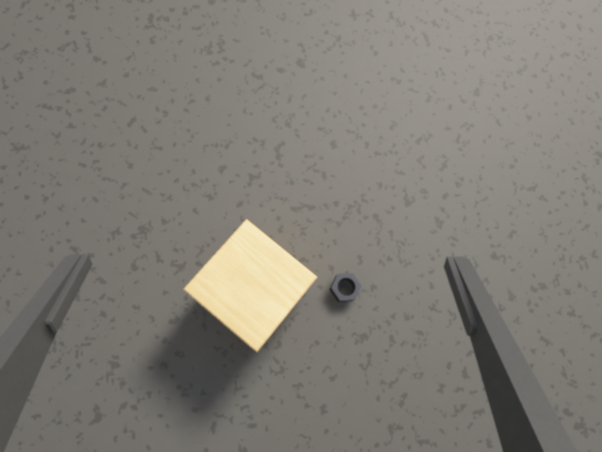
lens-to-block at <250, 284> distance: 22.1 cm
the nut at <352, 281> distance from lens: 26.8 cm
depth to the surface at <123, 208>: 27.3 cm
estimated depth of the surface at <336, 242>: 28.0 cm
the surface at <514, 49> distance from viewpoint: 33.5 cm
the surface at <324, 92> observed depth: 30.9 cm
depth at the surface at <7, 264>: 25.7 cm
